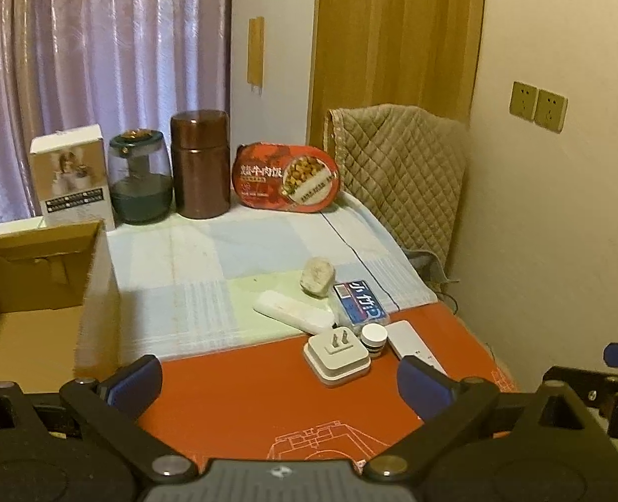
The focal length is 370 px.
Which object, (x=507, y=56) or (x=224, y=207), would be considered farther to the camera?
(x=507, y=56)

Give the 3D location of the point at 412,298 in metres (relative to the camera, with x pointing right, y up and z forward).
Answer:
(0.153, -0.069, 0.529)

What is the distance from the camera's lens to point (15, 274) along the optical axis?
1.243 ft

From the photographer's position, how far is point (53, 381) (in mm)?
330

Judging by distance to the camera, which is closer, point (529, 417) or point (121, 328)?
point (529, 417)

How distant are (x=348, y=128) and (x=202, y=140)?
314 millimetres

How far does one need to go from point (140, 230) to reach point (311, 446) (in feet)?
1.606

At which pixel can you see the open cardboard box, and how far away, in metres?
[7, 311], 0.396 metres

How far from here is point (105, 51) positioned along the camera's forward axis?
3.690 feet

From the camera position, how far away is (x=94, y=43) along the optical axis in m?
1.096

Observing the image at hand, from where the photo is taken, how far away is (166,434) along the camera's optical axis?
0.311 m

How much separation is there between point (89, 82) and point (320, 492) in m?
1.585

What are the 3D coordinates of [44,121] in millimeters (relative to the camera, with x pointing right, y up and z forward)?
(-1026, 530, 1128)

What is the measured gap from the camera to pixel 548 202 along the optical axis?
2.538 feet

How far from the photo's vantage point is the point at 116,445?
60mm

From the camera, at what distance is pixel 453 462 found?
5.7cm

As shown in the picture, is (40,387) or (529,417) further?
(40,387)

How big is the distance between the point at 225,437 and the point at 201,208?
453 mm
